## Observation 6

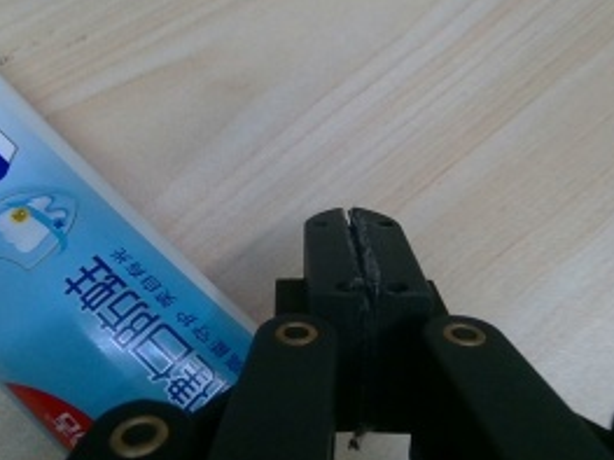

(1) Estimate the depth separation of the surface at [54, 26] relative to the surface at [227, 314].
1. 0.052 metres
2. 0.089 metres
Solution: 1
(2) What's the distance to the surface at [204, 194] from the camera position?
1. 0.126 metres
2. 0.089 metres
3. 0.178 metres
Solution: 1
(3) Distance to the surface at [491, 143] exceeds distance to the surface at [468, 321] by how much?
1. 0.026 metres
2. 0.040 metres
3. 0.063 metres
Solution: 3
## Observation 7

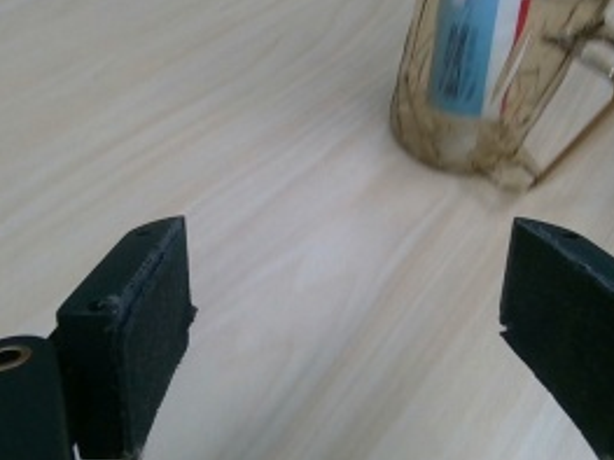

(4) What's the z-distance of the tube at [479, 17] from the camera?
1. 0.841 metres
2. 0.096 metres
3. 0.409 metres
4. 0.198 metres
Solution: 4
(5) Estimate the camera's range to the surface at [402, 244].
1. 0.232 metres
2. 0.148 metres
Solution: 1
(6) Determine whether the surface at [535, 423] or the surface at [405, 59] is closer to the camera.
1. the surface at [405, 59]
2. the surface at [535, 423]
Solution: 2
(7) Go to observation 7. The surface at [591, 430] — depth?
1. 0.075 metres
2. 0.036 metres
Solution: 1
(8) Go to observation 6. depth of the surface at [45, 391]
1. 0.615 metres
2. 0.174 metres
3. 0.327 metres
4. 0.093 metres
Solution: 4
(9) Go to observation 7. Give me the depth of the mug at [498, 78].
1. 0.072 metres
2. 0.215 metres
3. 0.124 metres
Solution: 2
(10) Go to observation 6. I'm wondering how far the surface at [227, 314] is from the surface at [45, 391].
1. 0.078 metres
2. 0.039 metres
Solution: 2
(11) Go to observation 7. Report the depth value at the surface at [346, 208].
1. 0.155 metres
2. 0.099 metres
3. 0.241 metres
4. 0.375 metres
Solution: 3
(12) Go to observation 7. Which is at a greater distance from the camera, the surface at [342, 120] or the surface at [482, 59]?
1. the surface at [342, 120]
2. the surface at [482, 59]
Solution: 1
